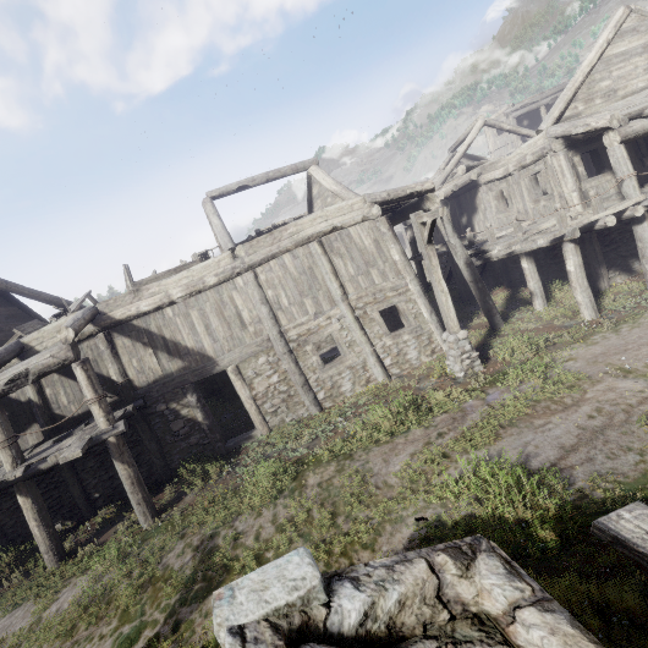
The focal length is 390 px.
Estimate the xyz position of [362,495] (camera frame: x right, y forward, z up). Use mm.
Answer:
(723, 7696, -3335)

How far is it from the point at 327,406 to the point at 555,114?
13.1 m

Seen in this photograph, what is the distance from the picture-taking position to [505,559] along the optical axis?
2.01 metres

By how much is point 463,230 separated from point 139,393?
17.8 m

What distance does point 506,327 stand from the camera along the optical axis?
544 inches

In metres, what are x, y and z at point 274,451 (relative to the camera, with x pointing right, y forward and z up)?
(-1.44, 11.08, -3.63)

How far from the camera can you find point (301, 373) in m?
12.5

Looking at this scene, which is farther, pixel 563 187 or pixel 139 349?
pixel 563 187

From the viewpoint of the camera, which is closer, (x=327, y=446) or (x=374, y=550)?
(x=374, y=550)

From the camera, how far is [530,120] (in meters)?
36.4

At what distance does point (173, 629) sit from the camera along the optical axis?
6.10 meters

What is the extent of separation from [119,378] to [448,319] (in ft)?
32.1

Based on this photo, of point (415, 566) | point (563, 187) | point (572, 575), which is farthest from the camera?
point (563, 187)

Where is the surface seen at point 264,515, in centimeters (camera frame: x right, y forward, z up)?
(-126, 814, -400)

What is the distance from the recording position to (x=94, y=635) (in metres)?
6.56

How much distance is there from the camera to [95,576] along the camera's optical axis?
8.08 metres

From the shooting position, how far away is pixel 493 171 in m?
17.8

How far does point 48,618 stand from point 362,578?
29.6 feet

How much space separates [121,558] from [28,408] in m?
5.57

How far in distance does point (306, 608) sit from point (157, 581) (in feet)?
24.4

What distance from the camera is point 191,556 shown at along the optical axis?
302 inches

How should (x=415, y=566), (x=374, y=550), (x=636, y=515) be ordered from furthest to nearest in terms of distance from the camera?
(x=374, y=550) > (x=636, y=515) > (x=415, y=566)
